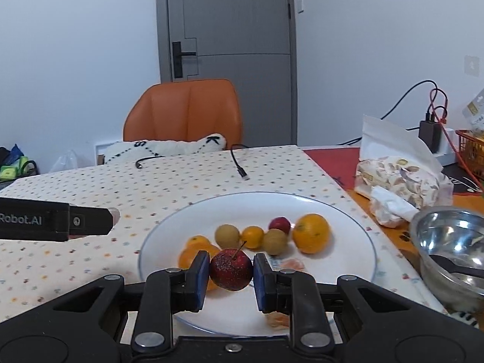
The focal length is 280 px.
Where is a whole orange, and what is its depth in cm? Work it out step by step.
Pixel: (312, 230)
Endpoints: (300, 217), (322, 249)
Apparent span = √((322 − 300)² + (249 − 217)²) = 39 px
True span ≈ 3.8 cm
Distance from the camera = focal length × true span ÷ apparent span = 280 × 3.8 ÷ 39 = 27.3 cm
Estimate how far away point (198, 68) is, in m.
1.669
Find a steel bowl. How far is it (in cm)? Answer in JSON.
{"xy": [474, 240], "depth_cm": 21.7}
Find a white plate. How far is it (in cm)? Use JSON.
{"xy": [228, 312], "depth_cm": 21.4}
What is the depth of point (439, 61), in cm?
61.6
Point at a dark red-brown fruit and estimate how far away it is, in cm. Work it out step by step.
Pixel: (232, 274)
Endpoints: (231, 248), (231, 290)
Apparent span = 290 − 248 = 42 px
True span ≈ 2.0 cm
Distance from the camera = focal length × true span ÷ apparent span = 280 × 2.0 ÷ 42 = 13.3 cm
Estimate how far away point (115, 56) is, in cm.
155.1
